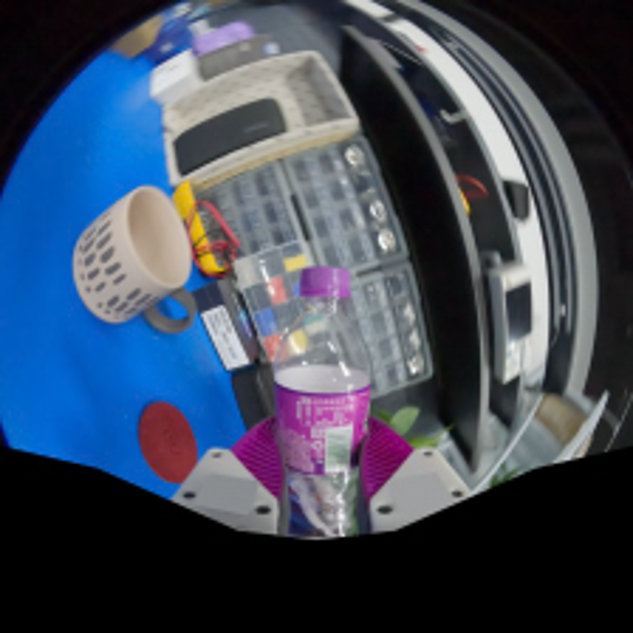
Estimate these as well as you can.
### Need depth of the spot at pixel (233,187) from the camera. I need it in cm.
around 43.3 cm

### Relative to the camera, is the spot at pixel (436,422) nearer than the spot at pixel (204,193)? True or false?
false

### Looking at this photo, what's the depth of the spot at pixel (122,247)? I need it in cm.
around 11.7 cm

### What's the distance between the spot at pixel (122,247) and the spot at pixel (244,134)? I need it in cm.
around 33.8 cm

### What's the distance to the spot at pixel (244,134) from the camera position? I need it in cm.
around 32.4 cm

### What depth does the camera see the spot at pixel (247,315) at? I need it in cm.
around 42.0 cm

